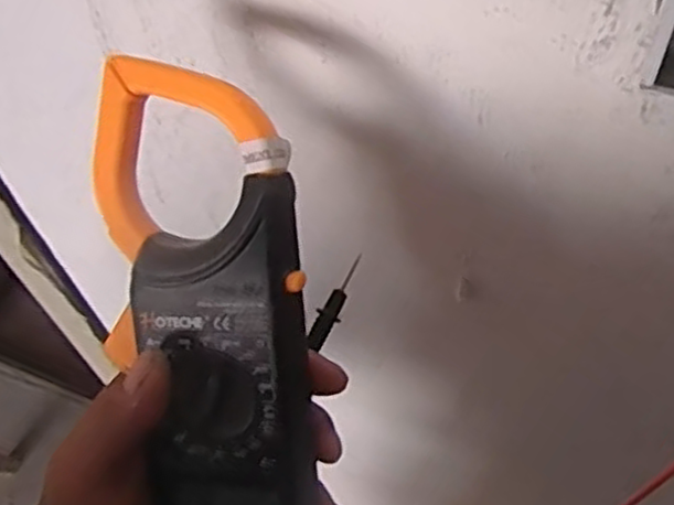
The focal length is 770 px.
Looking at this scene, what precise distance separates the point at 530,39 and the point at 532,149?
6.1 centimetres

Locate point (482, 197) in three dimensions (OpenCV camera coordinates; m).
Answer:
(0.075, -0.028, 0.392)

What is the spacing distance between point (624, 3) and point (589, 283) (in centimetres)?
18.8

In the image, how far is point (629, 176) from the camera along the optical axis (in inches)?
12.97

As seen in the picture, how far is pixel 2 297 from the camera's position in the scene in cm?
194.8

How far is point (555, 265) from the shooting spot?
41.6 centimetres

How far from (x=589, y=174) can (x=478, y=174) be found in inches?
2.26

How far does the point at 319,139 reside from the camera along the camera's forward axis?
406mm

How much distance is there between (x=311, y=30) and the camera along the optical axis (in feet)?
1.15

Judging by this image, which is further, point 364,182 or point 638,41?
point 364,182

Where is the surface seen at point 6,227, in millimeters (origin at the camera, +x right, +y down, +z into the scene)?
(-272, -19, 678)

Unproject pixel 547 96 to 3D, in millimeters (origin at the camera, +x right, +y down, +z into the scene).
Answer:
(88, -65, 317)

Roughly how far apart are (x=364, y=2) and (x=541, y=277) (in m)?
0.20

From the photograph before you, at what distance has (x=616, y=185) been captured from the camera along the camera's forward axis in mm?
338

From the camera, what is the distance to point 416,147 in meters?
0.38

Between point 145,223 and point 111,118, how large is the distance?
48 millimetres

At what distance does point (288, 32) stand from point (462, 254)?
0.540 ft

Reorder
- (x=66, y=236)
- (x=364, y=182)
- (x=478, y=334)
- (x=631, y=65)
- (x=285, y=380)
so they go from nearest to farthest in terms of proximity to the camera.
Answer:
(x=631, y=65) < (x=285, y=380) < (x=364, y=182) < (x=478, y=334) < (x=66, y=236)

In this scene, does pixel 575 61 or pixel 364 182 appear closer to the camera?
pixel 575 61

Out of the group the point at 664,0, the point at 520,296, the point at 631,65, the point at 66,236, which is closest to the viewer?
the point at 664,0

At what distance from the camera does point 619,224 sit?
356 millimetres

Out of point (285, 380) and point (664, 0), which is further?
point (285, 380)

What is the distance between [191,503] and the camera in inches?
13.11
